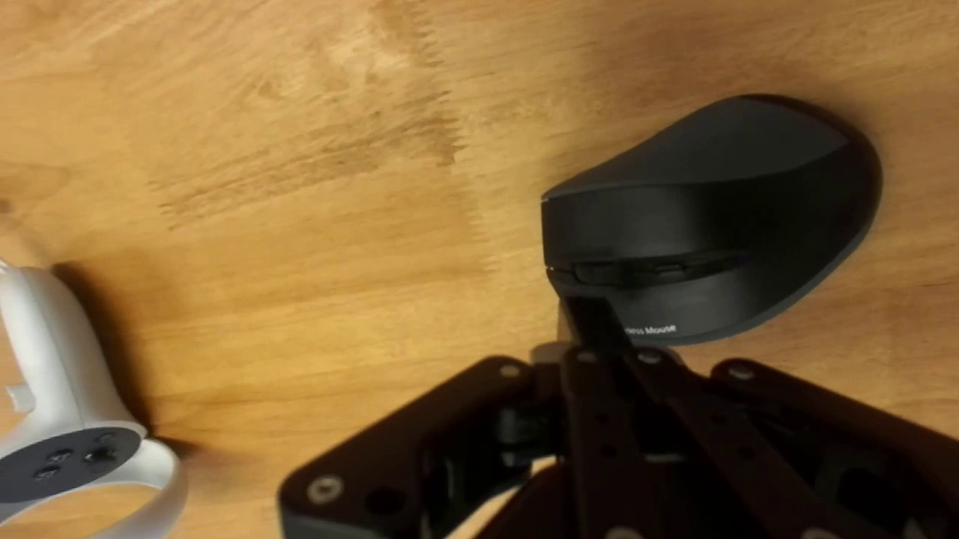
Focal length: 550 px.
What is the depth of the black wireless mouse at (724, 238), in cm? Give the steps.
True size ≈ 6.6 cm
Edges: (666, 129), (768, 319)
Size in pixels = √((768 - 666)² + (319 - 129)²) = 216 px
Depth = focal length × true size / size in pixels = 550 × 6.6 / 216 = 16.8 cm
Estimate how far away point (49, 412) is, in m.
0.25
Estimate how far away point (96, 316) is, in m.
0.27
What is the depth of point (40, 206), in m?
0.25
